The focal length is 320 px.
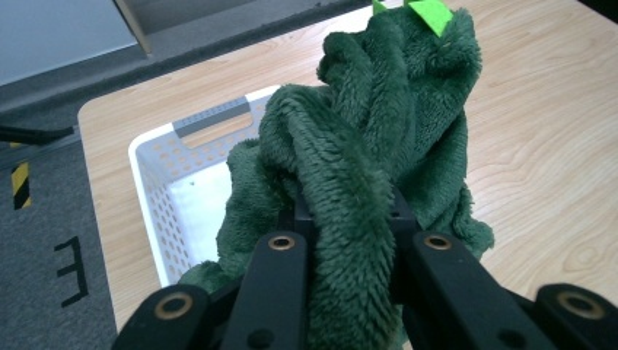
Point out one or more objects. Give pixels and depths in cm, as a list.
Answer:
- basket [156, 181]: 32.7 cm
- cloth [368, 153]: 9.2 cm

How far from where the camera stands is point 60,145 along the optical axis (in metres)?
1.130

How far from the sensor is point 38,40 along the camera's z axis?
113.4cm

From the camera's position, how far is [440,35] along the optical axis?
113 millimetres

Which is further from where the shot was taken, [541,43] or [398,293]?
[541,43]

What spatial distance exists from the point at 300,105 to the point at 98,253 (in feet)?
3.537

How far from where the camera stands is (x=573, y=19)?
509 mm

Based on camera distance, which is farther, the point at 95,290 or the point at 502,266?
the point at 95,290

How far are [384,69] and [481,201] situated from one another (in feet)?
1.002

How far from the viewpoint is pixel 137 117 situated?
0.418 m

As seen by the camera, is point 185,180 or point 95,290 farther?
point 95,290

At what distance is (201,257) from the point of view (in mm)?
321

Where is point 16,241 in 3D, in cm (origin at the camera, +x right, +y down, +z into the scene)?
(-89.2, 20.1, 95.8)

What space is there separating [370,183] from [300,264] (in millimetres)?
30

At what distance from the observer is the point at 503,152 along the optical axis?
1.256 feet

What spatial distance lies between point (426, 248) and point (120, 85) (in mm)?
1485

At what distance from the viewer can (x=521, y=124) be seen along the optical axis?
0.403m

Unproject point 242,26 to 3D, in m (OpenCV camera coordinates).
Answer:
(-0.304, -0.676, 1.437)
